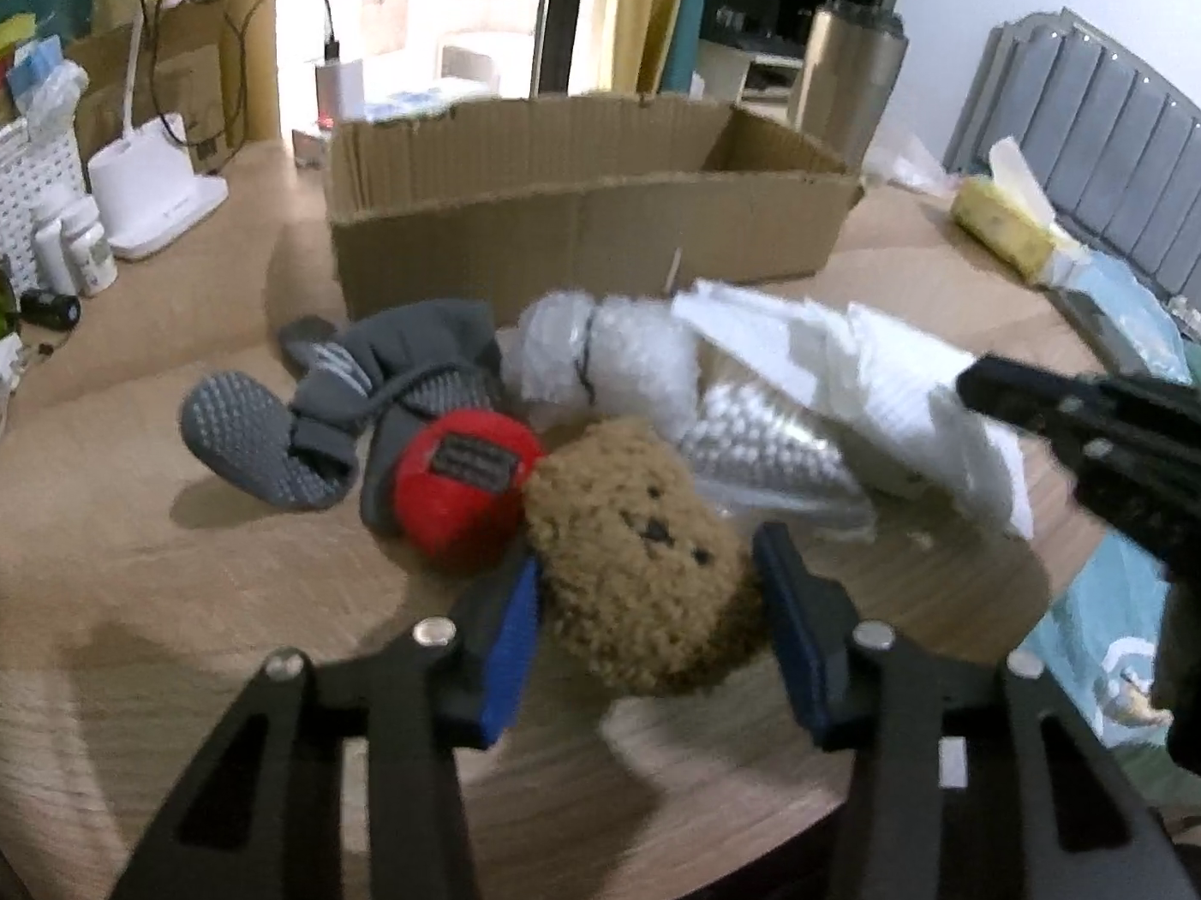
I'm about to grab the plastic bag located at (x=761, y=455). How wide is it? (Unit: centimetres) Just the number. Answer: 4.0
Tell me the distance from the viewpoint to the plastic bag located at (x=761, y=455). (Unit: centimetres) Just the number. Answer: 16.7
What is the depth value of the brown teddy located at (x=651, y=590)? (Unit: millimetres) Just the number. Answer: 101
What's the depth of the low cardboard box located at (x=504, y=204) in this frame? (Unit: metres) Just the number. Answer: 0.172
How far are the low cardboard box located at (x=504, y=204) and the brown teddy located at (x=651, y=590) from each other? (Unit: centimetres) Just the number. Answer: 13.9
